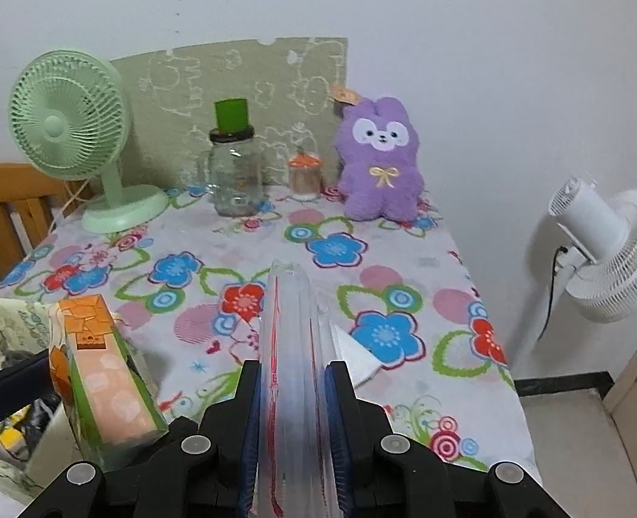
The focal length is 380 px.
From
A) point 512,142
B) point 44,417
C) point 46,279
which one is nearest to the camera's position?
point 44,417

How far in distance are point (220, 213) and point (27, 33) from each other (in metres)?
0.629

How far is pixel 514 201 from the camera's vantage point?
0.724m

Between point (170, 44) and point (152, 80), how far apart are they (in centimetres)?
7.9

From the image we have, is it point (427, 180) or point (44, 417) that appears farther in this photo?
point (427, 180)

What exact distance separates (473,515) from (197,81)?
2.368 feet

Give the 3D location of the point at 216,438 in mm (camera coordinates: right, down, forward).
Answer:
(-24, 42, 79)

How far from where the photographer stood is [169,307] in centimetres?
41.4

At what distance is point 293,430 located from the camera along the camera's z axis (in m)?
0.095

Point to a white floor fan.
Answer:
(606,257)

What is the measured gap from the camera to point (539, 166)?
67.7 centimetres

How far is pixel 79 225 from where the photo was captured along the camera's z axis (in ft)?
1.982

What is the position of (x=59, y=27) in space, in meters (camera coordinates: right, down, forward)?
(-0.516, -0.490, 0.519)

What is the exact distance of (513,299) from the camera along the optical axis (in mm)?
863

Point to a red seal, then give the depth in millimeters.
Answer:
[274, 409], 98 millimeters

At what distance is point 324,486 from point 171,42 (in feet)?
2.365

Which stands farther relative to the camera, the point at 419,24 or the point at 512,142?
the point at 512,142

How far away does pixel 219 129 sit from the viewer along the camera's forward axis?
0.542 m

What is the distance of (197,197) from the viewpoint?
677mm
